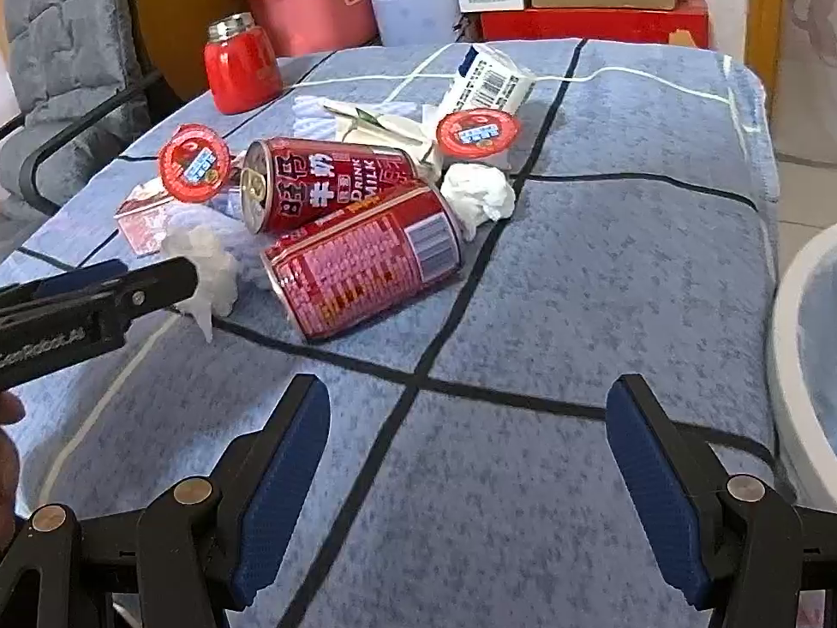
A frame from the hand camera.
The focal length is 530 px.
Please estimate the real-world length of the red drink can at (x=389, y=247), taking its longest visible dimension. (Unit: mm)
85 millimetres

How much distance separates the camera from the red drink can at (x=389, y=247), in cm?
22.9 centimetres

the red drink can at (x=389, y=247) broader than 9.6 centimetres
Nope

